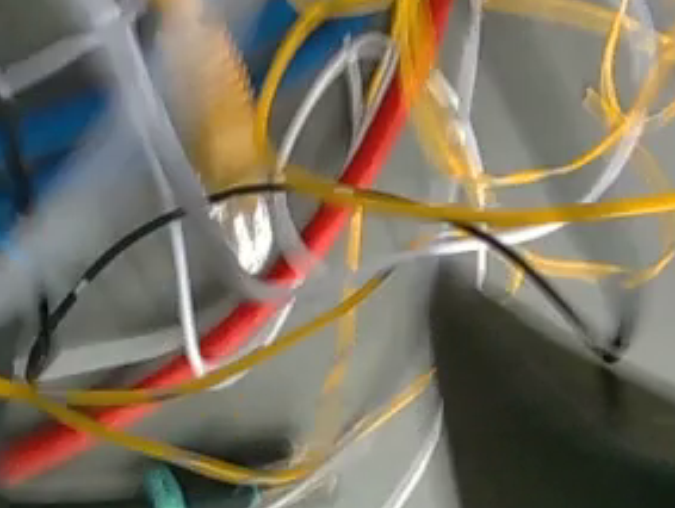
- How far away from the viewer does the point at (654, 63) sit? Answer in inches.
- Roughly 9.1 inches.
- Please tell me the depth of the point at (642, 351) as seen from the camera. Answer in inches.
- Roughly 11.0 inches.
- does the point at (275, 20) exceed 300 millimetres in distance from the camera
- No.
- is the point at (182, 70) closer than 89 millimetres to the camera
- No.
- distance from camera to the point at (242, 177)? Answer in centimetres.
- Roughly 15.5 centimetres.
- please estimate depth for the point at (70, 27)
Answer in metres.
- Roughly 0.137 metres.
